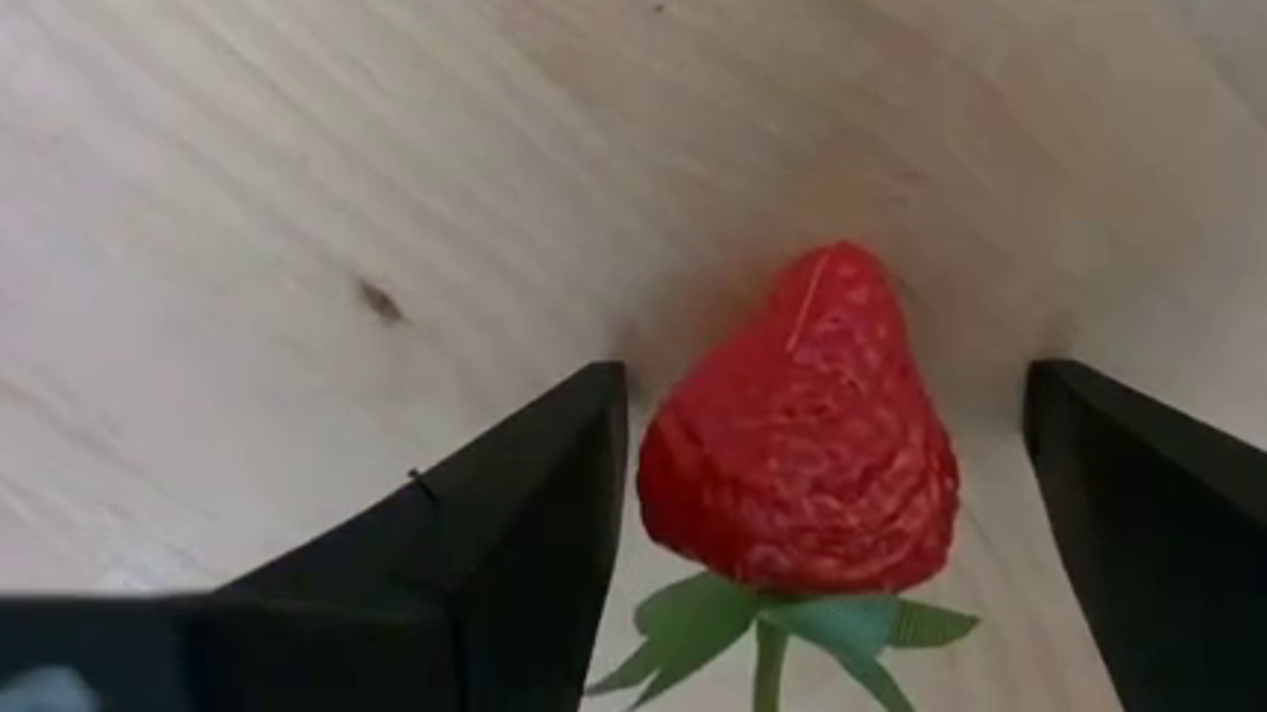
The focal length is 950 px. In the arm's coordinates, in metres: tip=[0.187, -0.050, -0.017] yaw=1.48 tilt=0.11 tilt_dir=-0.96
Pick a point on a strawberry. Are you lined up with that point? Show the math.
Strawberry: at (802, 432)
Where the gripper would land: (830, 398)
Offset right in the image ≈ -0.003 m
Offset up in the image ≈ 0.012 m, ignoring height (the point only appears below the landing spot because of the viewpoint)
Image right, in the arm's axes = (cos(yaw), sin(yaw)) = (cos(1.48), sin(1.48)) = (0.091, 0.996)
Image up, in the arm's axes = (-sin(yaw), cos(yaw)) = (-0.996, 0.091)
Move = offset right × image right + offset up × image up = -0.003 × (0.091, 0.996) + 0.012 × (-0.996, 0.091) = (-0.012, -0.002) m
Target = tip + move = (0.187, -0.050) + (-0.012, -0.002) = (0.175, -0.052) m
Distance to move = √((-0.012)² + (-0.002)²) = 0.012 m
Lined up (within 0.02 m)? 0.012 < 0.02, so yes
